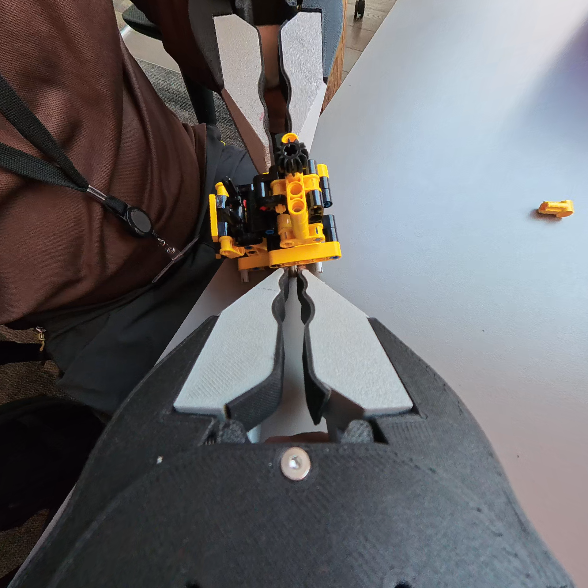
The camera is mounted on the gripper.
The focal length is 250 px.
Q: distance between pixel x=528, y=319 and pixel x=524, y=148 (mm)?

They're about 127 mm apart.

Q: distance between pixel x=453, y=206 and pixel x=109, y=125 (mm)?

They're about 296 mm apart.

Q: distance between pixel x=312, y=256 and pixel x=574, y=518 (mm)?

They're about 176 mm apart.

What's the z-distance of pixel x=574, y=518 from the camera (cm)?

Pixel x=574, y=518 sits about 11.7 cm away.

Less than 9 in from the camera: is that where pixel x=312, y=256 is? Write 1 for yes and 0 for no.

1

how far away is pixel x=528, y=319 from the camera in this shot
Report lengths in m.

Approximately 0.144 m.

